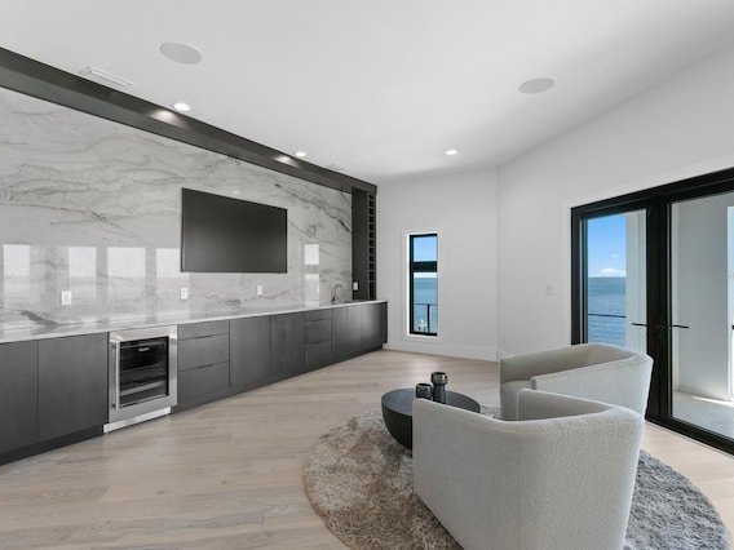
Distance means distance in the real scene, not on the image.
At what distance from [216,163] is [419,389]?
12.1 ft

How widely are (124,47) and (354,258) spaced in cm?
475

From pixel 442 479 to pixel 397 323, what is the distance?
5029mm

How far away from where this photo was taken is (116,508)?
84.6 inches

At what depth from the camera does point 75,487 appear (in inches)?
93.2

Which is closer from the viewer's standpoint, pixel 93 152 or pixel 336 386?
pixel 93 152

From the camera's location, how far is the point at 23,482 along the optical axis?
2435 millimetres

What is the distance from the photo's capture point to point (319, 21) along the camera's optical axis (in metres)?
2.55

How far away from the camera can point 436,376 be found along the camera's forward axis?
2.66 meters

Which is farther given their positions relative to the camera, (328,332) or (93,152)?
(328,332)

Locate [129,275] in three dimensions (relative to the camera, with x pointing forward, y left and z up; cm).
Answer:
(391, 236, -1)

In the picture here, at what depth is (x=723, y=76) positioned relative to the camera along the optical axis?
292 centimetres

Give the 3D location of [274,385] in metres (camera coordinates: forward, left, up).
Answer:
(4.70, 1.10, -1.31)

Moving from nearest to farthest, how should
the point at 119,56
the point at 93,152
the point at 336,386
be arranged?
the point at 119,56 → the point at 93,152 → the point at 336,386

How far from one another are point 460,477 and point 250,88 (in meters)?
3.35

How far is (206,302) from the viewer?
466 centimetres

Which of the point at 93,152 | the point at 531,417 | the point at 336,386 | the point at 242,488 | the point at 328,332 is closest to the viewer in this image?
the point at 531,417

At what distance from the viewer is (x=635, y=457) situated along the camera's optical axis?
5.16 feet

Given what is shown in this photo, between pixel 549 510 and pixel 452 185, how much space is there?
5.56 meters

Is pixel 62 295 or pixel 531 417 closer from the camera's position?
pixel 531 417

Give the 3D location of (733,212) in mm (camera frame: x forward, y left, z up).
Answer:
(3017, -2741, 469)

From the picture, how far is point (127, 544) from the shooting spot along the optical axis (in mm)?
1851

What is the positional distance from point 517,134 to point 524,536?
14.0 ft
